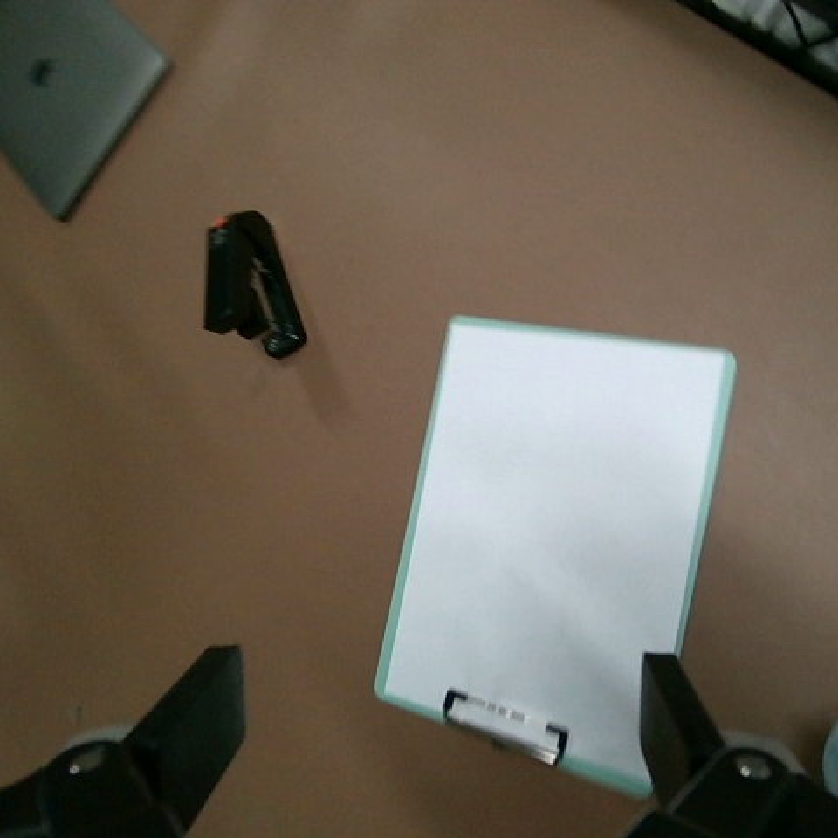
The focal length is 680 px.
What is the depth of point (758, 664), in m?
0.44
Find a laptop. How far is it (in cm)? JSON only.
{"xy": [56, 77], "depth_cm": 75.1}
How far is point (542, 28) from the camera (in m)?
0.55
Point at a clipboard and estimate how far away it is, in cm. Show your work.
Position in the image: (556, 522)
Opposite edges: (510, 748), (596, 334)
Size in the image = sqrt((596 - 510)**2 + (748 - 334)**2) = 423 px
Real size ~ 30.8 cm
Distance from the camera = focal length * real size / size in the image = 680 * 30.8 / 423 = 49.5 cm
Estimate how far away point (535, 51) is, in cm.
55.2
